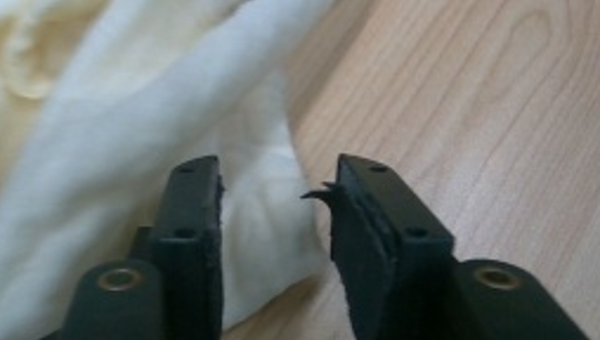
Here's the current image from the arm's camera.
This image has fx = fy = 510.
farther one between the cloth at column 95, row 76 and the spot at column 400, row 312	the cloth at column 95, row 76
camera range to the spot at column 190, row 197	8.6 centimetres
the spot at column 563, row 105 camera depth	14.2 centimetres
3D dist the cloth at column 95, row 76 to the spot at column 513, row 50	10.7 centimetres
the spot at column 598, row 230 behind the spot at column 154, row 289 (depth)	6.5 centimetres
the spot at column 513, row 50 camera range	14.5 centimetres
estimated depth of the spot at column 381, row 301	7.8 centimetres
